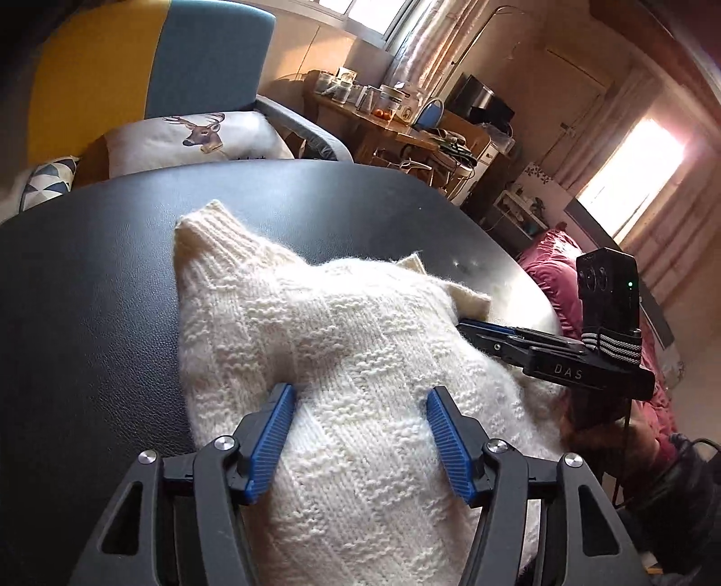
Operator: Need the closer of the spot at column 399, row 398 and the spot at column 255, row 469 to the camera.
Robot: The spot at column 255, row 469 is closer to the camera.
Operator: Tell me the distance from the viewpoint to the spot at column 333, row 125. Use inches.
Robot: 47.5 inches.
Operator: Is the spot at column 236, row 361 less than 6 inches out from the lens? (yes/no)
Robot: Yes
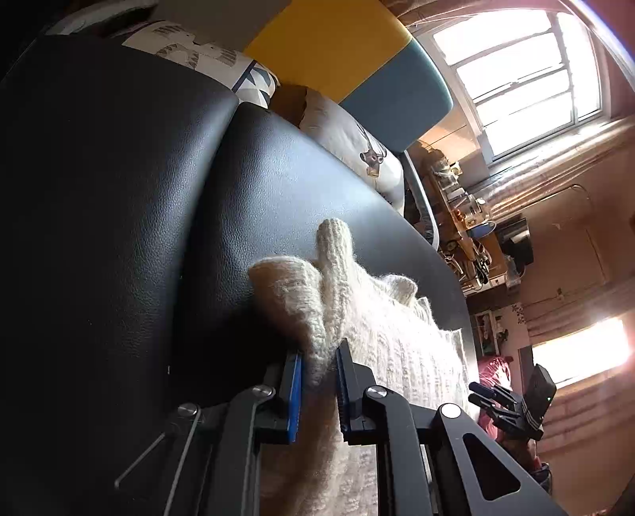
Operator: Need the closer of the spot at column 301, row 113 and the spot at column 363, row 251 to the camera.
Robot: The spot at column 363, row 251 is closer to the camera.
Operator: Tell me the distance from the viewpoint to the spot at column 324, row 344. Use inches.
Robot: 4.6 inches.
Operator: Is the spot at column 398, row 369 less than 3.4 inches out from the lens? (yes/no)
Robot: No
